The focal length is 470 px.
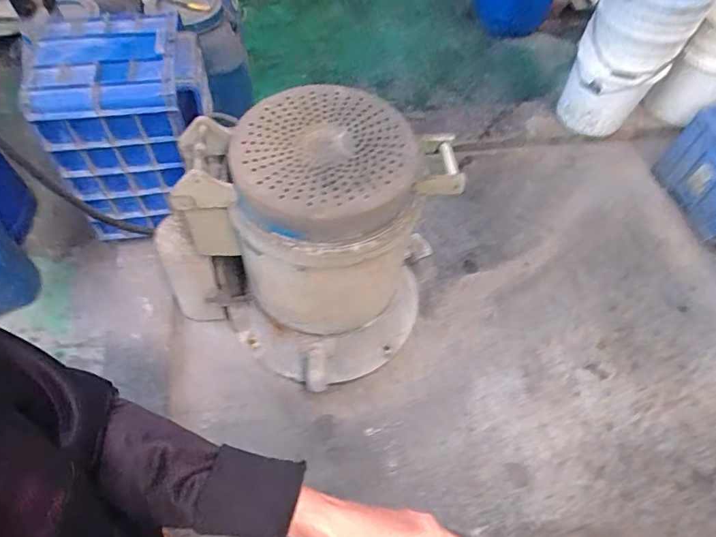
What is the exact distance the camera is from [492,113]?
2.094 m

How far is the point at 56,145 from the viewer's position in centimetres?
120.5

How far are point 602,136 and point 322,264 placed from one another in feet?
5.237

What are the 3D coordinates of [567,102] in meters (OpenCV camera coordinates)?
(0.826, -0.660, 1.947)

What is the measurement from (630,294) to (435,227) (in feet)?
2.298

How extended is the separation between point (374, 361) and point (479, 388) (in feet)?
1.096

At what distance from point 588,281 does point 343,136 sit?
1.114m

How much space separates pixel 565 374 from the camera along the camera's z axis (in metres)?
1.535

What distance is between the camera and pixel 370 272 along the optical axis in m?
1.161

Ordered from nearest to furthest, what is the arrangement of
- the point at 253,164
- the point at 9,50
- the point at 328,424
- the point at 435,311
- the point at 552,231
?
the point at 253,164, the point at 328,424, the point at 435,311, the point at 552,231, the point at 9,50

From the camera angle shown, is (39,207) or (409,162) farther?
(39,207)

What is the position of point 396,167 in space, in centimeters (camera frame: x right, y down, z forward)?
(8.1, -21.7, 102.2)

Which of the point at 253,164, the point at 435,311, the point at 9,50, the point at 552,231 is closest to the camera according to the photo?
the point at 253,164

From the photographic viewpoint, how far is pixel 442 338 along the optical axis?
5.174 ft

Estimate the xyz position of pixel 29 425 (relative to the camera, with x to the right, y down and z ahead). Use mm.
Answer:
(-151, 72, 207)

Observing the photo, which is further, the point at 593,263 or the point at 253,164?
the point at 593,263

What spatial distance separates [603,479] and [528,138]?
132.2 cm

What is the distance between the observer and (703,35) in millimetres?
1776

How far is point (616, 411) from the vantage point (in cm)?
148.3

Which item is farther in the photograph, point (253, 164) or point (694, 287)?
point (694, 287)

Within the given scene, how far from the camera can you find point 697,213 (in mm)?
1853

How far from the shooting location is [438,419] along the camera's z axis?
1437mm

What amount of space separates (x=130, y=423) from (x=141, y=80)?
3.535ft
